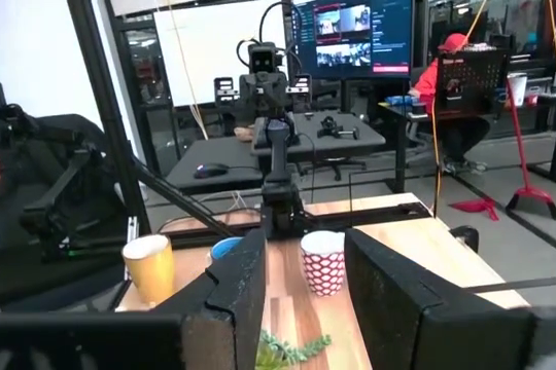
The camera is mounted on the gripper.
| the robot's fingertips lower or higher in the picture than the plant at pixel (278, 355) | Higher |
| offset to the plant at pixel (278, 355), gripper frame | Left by 0.9 centimetres, down by 31.9 centimetres, forward by 24.6 centimetres |
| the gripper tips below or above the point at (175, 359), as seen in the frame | Above |
